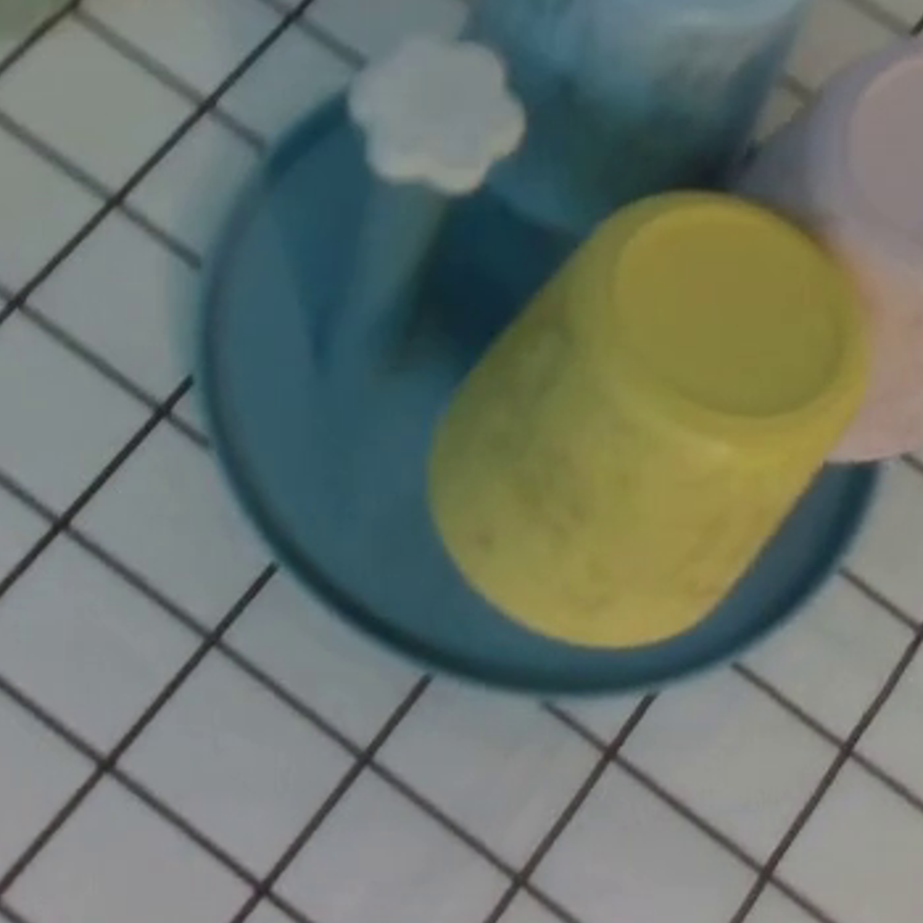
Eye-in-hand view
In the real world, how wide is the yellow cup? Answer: approximately 64 millimetres
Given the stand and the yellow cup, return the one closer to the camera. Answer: the yellow cup
